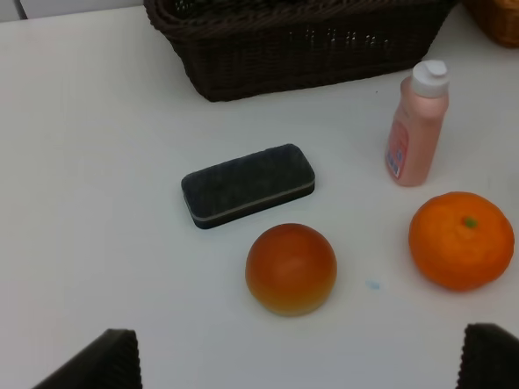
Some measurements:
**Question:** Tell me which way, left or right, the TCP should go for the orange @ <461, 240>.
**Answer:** right

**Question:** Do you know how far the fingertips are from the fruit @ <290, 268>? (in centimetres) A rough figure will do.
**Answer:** 21

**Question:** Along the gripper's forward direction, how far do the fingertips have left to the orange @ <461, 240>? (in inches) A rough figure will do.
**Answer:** 8

